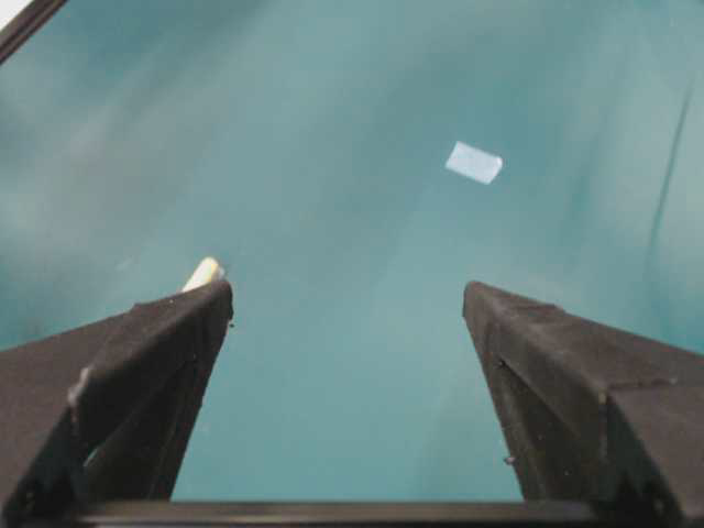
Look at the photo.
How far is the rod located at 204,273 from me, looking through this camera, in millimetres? 309 mm
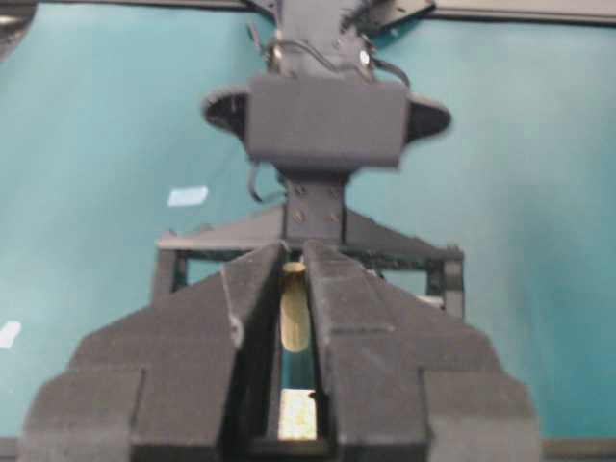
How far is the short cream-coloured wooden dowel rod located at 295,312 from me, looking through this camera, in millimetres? 162 mm
